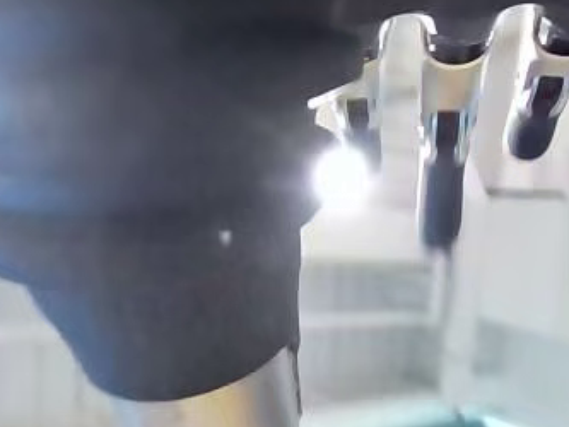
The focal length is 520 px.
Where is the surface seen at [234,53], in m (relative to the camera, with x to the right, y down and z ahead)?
(-0.004, -0.015, 0.053)

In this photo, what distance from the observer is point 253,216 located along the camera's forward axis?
0.212 ft

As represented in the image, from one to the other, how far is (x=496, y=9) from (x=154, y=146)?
0.176 ft

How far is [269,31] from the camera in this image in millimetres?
54

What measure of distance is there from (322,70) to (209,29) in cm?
1.4

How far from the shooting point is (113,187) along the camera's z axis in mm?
56

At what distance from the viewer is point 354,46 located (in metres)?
0.066

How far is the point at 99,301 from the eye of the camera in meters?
0.063

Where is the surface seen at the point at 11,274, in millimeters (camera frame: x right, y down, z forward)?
(-29, 7, 61)

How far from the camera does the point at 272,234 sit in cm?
6.8

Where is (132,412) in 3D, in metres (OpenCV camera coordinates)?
(-0.020, 0.027, 0.072)

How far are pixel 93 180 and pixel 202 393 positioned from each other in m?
0.034

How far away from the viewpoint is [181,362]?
0.070 metres

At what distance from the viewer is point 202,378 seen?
0.238 feet

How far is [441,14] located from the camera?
80mm

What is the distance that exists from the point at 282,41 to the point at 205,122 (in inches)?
0.43

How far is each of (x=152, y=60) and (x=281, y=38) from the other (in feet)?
0.041
